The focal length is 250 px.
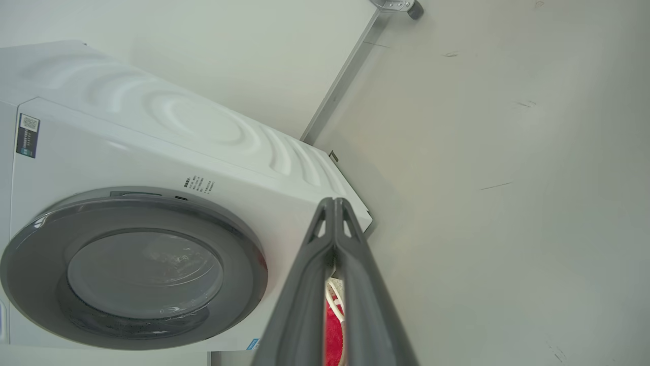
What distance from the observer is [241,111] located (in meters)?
0.933

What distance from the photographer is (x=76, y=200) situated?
1.271 ft

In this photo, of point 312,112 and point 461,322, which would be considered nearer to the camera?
point 461,322

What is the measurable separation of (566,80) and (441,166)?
0.808ft

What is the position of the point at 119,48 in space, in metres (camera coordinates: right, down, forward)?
(-0.609, -0.453, 0.721)

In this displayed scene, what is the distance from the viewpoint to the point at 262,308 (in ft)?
2.243

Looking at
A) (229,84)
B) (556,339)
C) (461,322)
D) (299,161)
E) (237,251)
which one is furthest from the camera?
(229,84)

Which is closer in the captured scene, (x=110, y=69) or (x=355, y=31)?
(x=110, y=69)

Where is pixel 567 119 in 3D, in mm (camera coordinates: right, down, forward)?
(387, -127, 377)

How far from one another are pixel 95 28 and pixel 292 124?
2.130 ft

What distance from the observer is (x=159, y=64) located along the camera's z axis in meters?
0.777

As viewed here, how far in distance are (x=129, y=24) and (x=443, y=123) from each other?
0.911 metres

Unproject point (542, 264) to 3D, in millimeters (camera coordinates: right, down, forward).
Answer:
(320, 94, 352)

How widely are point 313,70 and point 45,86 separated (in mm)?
753

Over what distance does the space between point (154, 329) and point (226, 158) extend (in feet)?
1.529

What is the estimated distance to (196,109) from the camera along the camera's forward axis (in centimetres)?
65.9

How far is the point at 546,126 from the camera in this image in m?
0.400

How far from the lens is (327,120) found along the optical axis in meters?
1.105

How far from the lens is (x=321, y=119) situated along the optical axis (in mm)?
1108

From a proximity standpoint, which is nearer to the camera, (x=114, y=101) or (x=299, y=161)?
(x=114, y=101)

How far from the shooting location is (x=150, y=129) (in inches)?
17.48

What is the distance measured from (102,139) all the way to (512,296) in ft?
2.184

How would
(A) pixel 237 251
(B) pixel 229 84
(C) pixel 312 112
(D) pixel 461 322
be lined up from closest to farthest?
(D) pixel 461 322, (A) pixel 237 251, (B) pixel 229 84, (C) pixel 312 112
